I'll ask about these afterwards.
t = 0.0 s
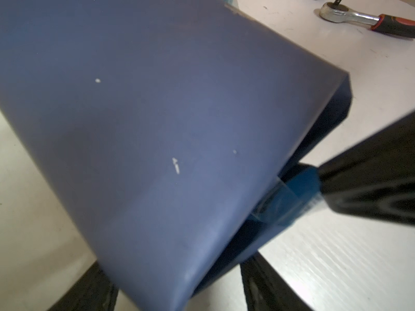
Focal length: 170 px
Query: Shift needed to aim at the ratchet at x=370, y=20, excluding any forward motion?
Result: Right by 0.282 m, then up by 0.139 m.
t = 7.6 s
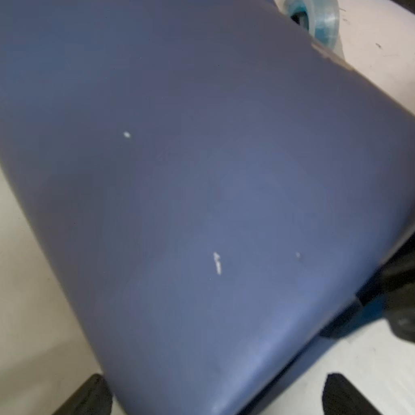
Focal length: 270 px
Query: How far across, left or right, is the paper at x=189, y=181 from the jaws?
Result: Left by 0.008 m.
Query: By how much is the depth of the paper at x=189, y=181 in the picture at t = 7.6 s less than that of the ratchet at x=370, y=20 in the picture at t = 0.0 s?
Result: 0.173 m.
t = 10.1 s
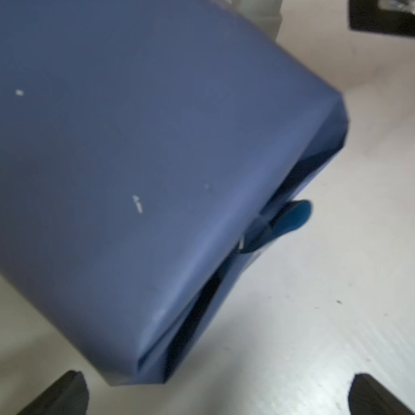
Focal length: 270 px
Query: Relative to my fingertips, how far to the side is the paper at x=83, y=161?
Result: Left by 0.039 m.
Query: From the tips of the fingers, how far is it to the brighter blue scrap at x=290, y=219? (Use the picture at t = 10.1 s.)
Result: 0.065 m.
